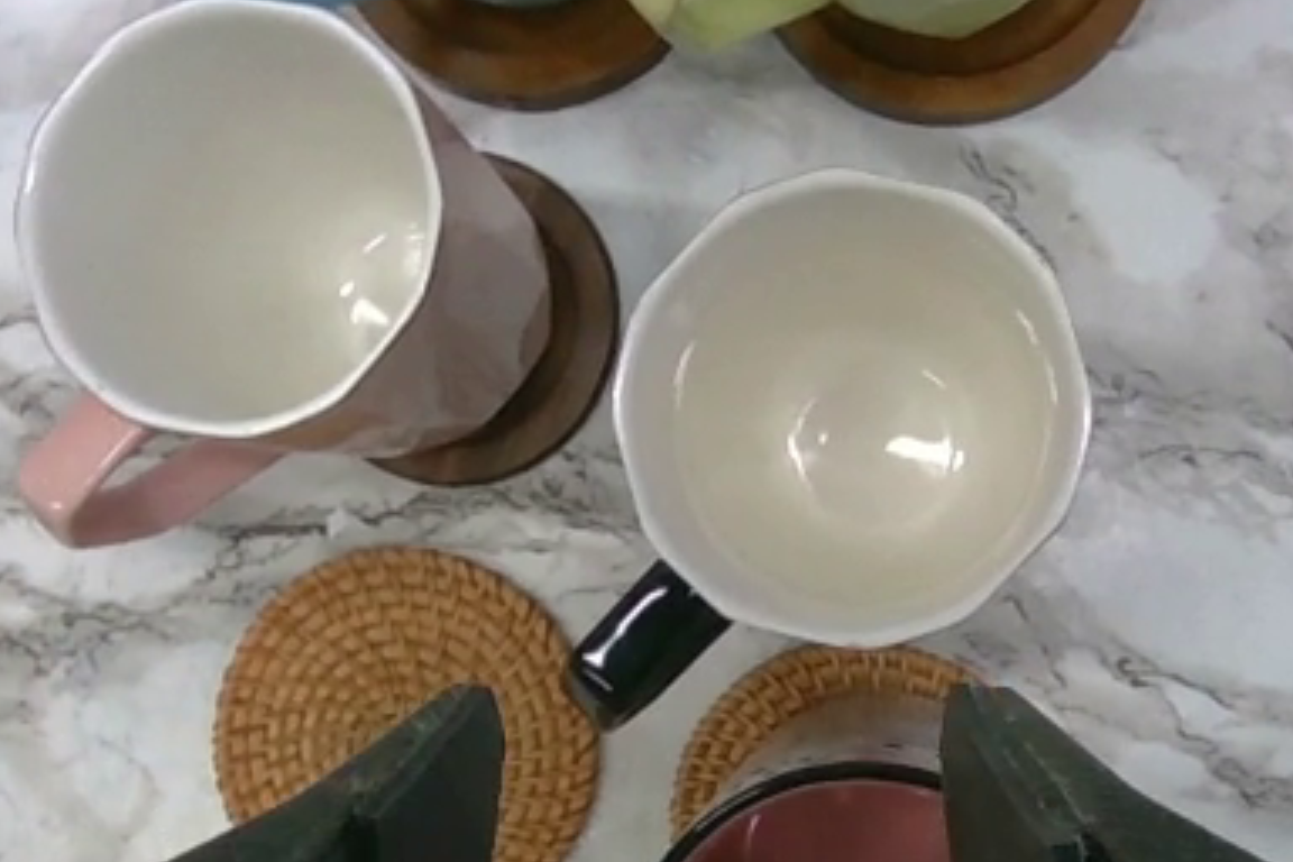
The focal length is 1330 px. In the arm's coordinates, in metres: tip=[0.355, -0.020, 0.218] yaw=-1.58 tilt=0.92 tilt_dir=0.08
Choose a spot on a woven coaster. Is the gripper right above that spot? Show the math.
Woven coaster: at (809, 675)
Going straight down, the gripper lands at: (829, 644)
Gap right in the picture ≈ -0.005 m
Gap up in the picture ≈ -0.008 m
Picture right, in the arm's axes = (cos(yaw), sin(yaw)) = (cos(-1.58), sin(-1.58)) = (-0.009, -1.000)
Picture up, in the arm's axes = (-sin(yaw), cos(yaw)) = (1.000, -0.009)
Move = gap right × picture right + gap up × picture up = -0.005 × (-0.009, -1.000) + (-0.008) × (1.000, -0.009) = (-0.008, 0.005) m
Goal = tip + move = (0.355, -0.020) + (-0.008, 0.005) = (0.347, -0.015) m
Distance to move = √((-0.008)² + 0.005²) = 0.009 m
Lined up (within 0.02 m)? 0.009 < 0.02, so yes
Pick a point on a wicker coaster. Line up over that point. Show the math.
Wicker coaster: at (375, 631)
Going straight down, the gripper lands at: (829, 644)
Gap right in the picture ≈ -0.123 m
Gap up in the picture ≈ 0.004 m
Picture right, in the arm's axes = (cos(yaw), sin(yaw)) = (cos(-1.58), sin(-1.58)) = (-0.009, -1.000)
Picture up, in the arm's axes = (-sin(yaw), cos(yaw)) = (1.000, -0.009)
Move = gap right × picture right + gap up × picture up = -0.123 × (-0.009, -1.000) + 0.004 × (1.000, -0.009) = (0.005, 0.123) m
Goal = tip + move = (0.355, -0.020) + (0.005, 0.123) = (0.360, 0.103) m
Distance to move = √(0.005² + 0.123²) = 0.123 m
Lined up before the move (within 0.02 m)? 0.123 ≥ 0.02, so no
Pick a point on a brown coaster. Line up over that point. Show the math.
Brown coaster: at (530, 58)
Going straight down, the gripper lands at: (829, 644)
Gap right in the picture ≈ -0.077 m
Gap up in the picture ≈ 0.155 m
Picture right, in the arm's axes = (cos(yaw), sin(yaw)) = (cos(-1.58), sin(-1.58)) = (-0.009, -1.000)
Picture up, in the arm's axes = (-sin(yaw), cos(yaw)) = (1.000, -0.009)
Move = gap right × picture right + gap up × picture up = -0.077 × (-0.009, -1.000) + 0.155 × (1.000, -0.009) = (0.156, 0.076) m
Goal = tip + move = (0.355, -0.020) + (0.156, 0.076) = (0.511, 0.056) m
Distance to move = √(0.156² + 0.076²) = 0.174 m
Lined up before the move (within 0.02 m)? 0.174 ≥ 0.02, so no
